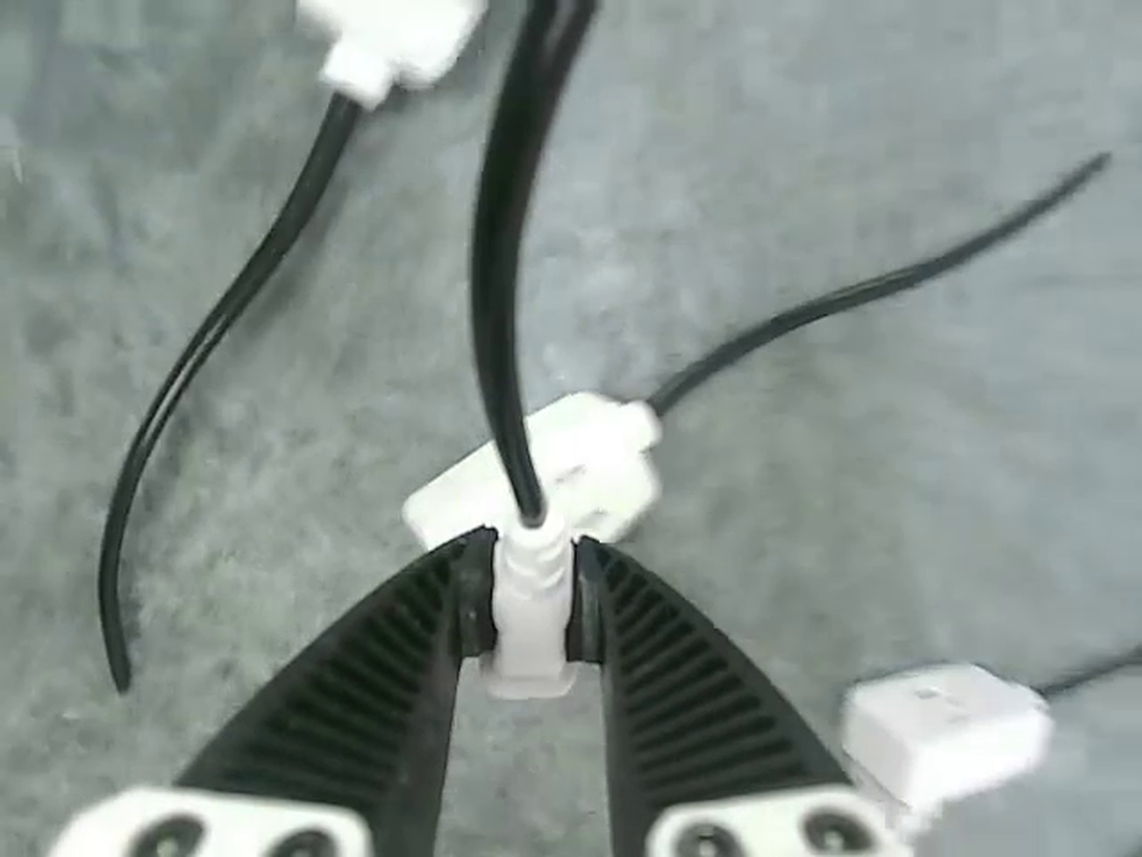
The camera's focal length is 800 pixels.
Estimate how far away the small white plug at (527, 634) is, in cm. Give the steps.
Actual span ≈ 2.6 cm
Edges: (526, 527), (529, 697)
Span in pixels = √((529 - 526)² + (697 - 527)²) = 170 px
Distance from the camera = focal length · actual span / span in pixels = 800 · 2.6 / 170 = 12.2 cm
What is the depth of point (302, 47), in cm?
15.6
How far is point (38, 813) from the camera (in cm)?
16.4
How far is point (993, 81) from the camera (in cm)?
21.0
